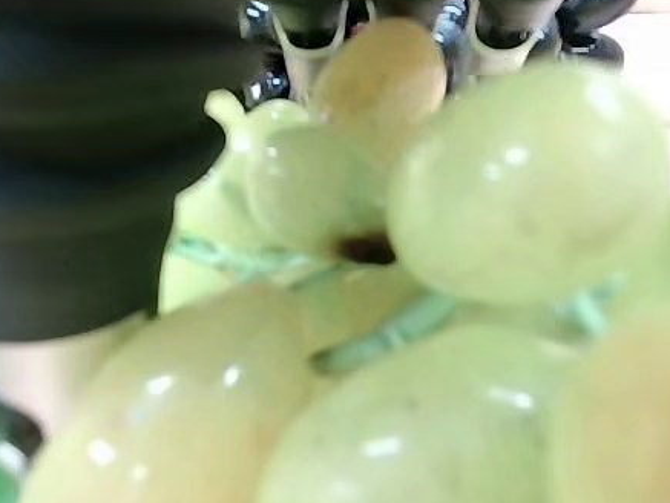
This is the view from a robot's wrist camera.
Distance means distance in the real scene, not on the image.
Let me check the distance from pixel (558, 77) to pixel (221, 307). Tell me briefly.

Around 6.8 cm, point to point.

I want to know how far pixel (453, 356) is from the camera. Tell me briefly.

Depth: 7.2 cm.

What is the depth value of pixel (417, 279)? Tell me briefly.

Roughly 9.5 cm.

What's the distance between pixel (414, 414) and pixel (417, 279)? Tell me briefly.

~3.7 cm

Give me the depth of pixel (483, 368). Tell me briefly.

Depth: 7.1 cm.

How far does the camera sit from pixel (221, 307)? Tell me briefly.

7.8 cm.

